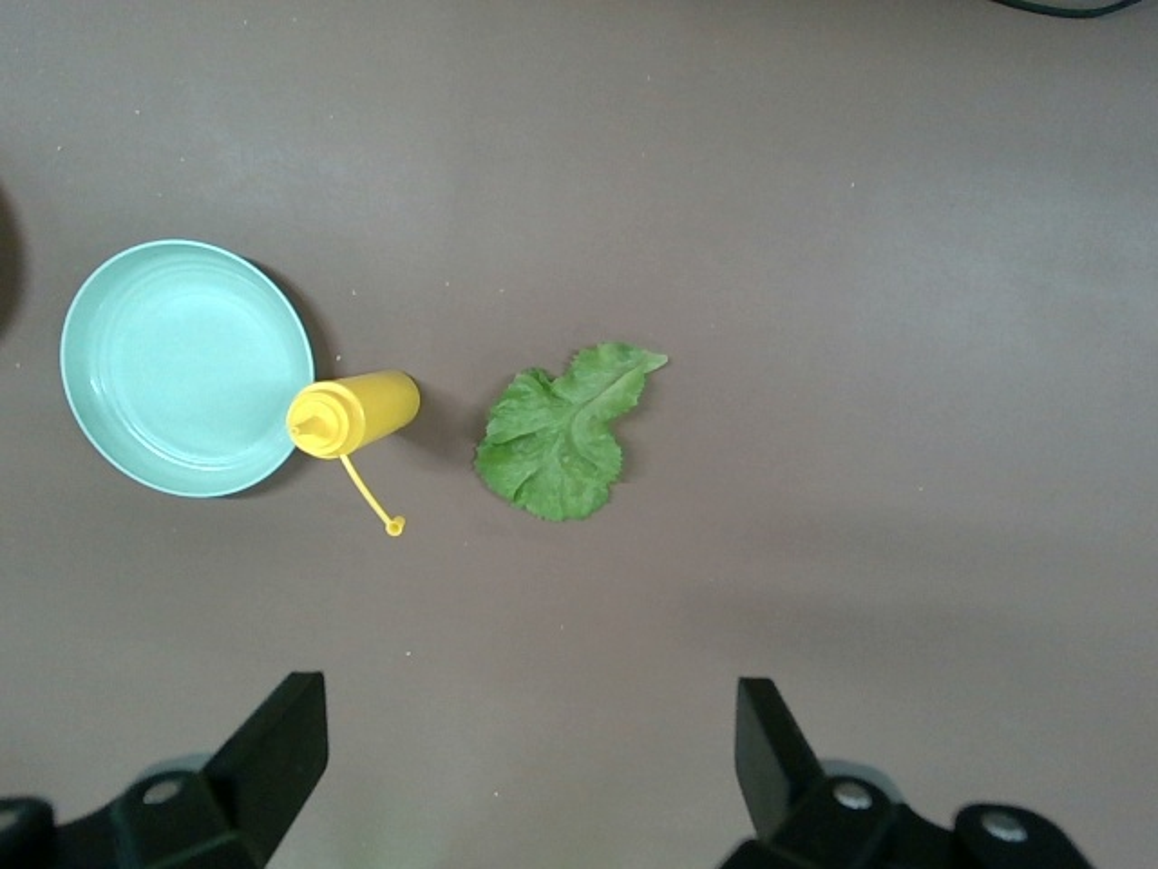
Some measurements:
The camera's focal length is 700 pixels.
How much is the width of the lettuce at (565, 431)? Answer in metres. 0.098 metres
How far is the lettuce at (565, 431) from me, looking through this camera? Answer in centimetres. 54.9 centimetres
